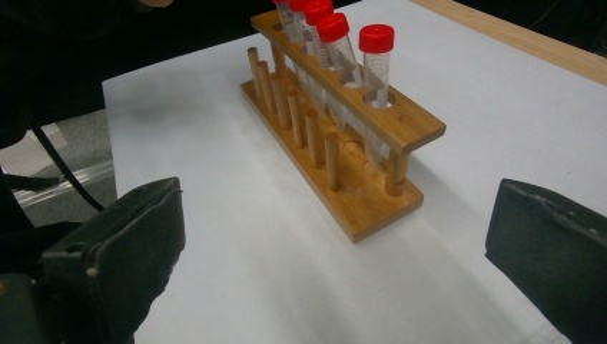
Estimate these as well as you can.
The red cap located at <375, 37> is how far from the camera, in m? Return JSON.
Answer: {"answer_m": 0.182}
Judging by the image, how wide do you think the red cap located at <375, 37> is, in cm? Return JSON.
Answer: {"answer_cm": 2.0}
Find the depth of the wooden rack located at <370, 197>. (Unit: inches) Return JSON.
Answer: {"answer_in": 9.7}
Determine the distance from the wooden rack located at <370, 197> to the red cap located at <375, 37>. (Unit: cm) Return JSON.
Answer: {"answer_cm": 11.9}
